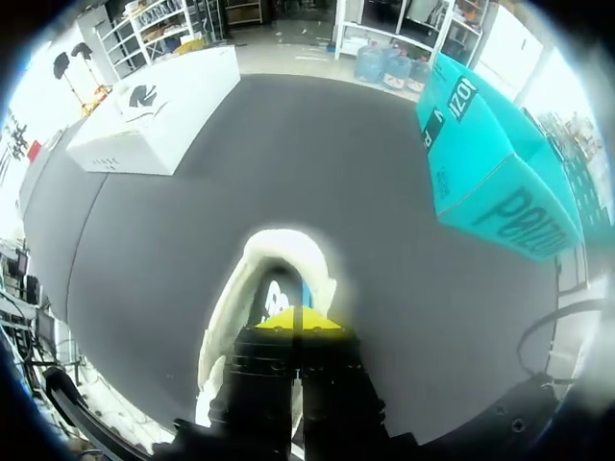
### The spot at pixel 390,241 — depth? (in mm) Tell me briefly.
Looking through the camera, the spot at pixel 390,241 is about 228 millimetres away.

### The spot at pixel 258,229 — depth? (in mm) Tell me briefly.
Looking through the camera, the spot at pixel 258,229 is about 232 millimetres away.

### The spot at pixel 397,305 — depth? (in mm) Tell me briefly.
Looking through the camera, the spot at pixel 397,305 is about 202 millimetres away.

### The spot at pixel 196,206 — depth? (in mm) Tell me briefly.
Looking through the camera, the spot at pixel 196,206 is about 243 millimetres away.

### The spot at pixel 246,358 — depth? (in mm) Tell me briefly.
Looking through the camera, the spot at pixel 246,358 is about 68 millimetres away.

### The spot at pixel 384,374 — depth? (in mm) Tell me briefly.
Looking through the camera, the spot at pixel 384,374 is about 174 millimetres away.

